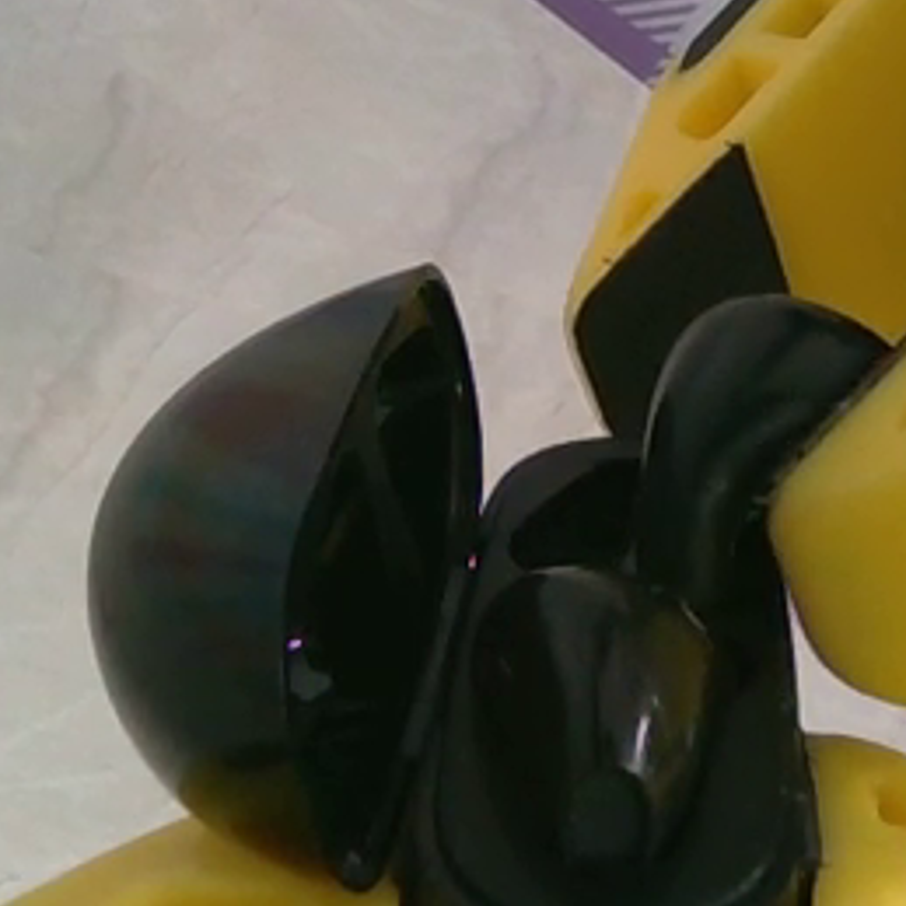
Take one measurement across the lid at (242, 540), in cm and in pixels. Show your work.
True span ≈ 2.1 cm
Endpoints: (102, 507), (456, 592)
Span in pixels = √((456 - 102)² + (592 - 507)²) = 364 px
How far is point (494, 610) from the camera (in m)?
0.075
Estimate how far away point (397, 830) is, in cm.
7.0
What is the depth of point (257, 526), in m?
0.066
